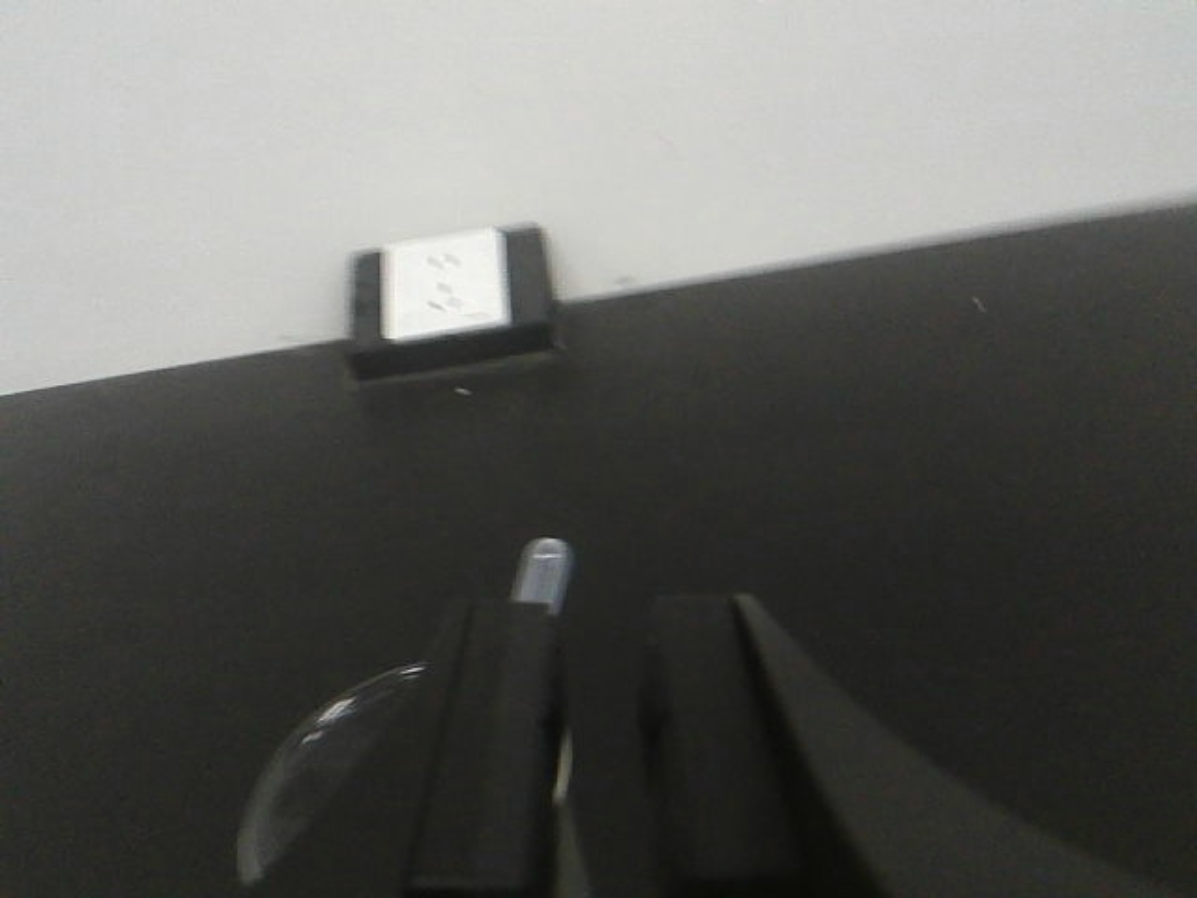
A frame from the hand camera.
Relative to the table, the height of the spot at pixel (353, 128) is 0.155m.
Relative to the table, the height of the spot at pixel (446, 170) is 0.116m.
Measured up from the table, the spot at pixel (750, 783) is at 0.198m.
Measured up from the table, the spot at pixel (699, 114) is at 0.125m.
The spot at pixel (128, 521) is 0.000m above the table.
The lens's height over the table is 0.271m.
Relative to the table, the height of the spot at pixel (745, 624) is 0.197m.
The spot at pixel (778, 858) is 0.199m above the table.
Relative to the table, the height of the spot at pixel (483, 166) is 0.115m.
